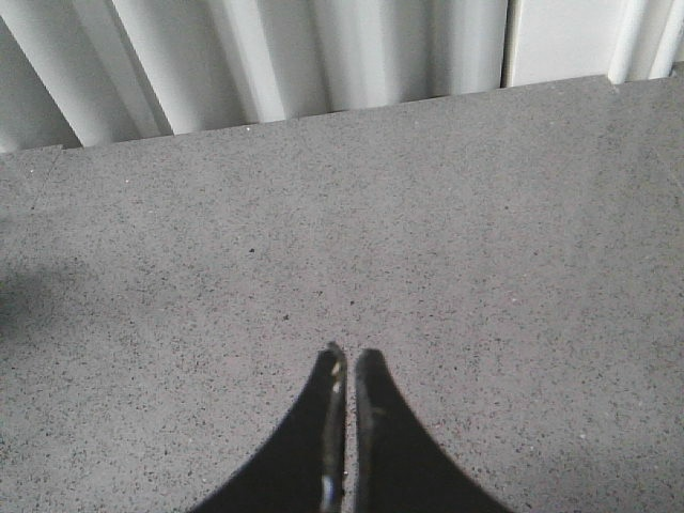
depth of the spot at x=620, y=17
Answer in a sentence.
Looking through the camera, the spot at x=620, y=17 is about 22 in away.

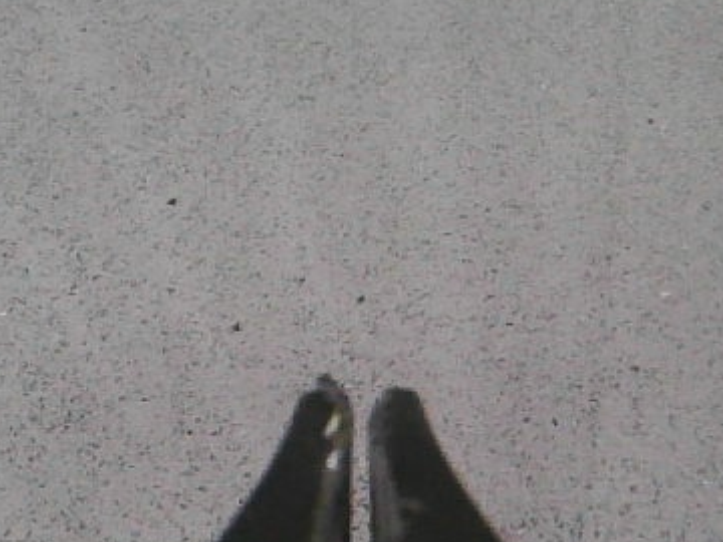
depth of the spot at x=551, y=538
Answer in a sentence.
Looking through the camera, the spot at x=551, y=538 is about 15 in away.

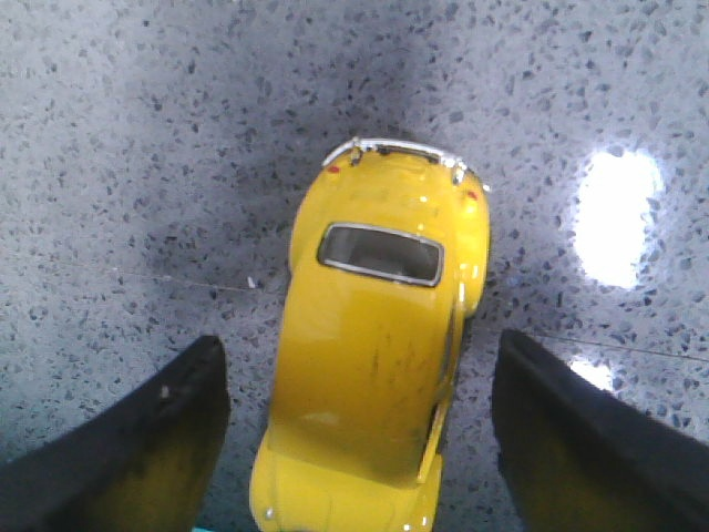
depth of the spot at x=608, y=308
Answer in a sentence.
Looking through the camera, the spot at x=608, y=308 is about 5 in away.

